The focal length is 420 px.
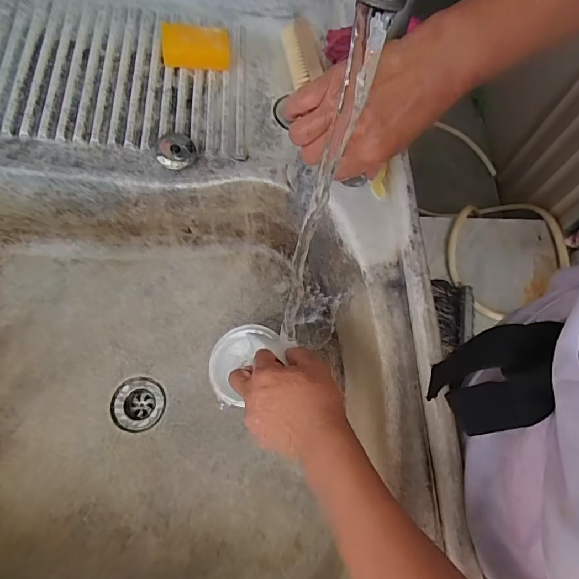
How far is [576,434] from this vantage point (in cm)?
17.8

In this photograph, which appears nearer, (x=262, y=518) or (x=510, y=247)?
(x=262, y=518)

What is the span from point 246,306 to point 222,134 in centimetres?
22.9

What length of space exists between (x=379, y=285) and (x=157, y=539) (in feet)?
1.244

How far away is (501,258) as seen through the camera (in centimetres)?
128.2

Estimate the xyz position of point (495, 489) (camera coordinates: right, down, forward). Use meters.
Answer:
(0.136, 0.132, 0.278)

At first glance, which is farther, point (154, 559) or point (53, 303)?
point (53, 303)

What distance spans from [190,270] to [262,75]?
297 millimetres

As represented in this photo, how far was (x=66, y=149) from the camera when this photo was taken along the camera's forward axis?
50.2 centimetres

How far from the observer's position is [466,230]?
51.97 inches

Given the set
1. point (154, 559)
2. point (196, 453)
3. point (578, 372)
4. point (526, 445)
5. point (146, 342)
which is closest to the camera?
point (578, 372)

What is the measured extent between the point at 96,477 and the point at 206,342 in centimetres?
20.8

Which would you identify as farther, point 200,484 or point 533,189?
point 533,189

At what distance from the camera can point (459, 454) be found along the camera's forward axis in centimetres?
32.7

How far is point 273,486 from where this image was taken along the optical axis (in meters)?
0.491

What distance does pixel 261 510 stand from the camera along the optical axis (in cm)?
47.8

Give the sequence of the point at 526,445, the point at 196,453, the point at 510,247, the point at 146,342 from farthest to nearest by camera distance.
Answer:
the point at 510,247 > the point at 146,342 > the point at 196,453 > the point at 526,445

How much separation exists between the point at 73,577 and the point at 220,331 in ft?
1.027

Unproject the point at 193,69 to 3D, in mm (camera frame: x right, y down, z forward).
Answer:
(-132, -302, 579)

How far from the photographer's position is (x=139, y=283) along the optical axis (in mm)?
598

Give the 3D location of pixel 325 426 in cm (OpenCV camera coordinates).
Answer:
(2.6, 10.1, 30.8)

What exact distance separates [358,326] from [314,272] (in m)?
0.134

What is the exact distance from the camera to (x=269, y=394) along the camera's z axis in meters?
0.342
